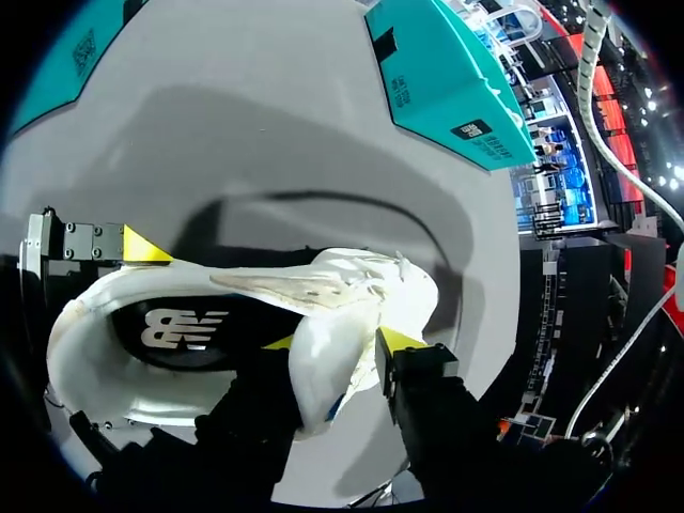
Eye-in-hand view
Judging by depth only, is the spot at column 284, row 245 nearer to the viewer than the spot at column 358, row 423? Answer yes or no. -> Yes
please estimate depth for the spot at column 419, row 118
(Unit: mm) No need to be exact. Digits only. -> 253
distance camera the spot at column 479, row 171
(Unit: mm) No need to be exact. Digits only. -> 431
Quick one: depth of the spot at column 362, row 217? (Unit: mm) No need to be exact. Digits only. -> 234
Compute the depth of the spot at column 368, row 216 in camera coordinates. (Unit: mm) No need to be exact. Digits only. -> 238
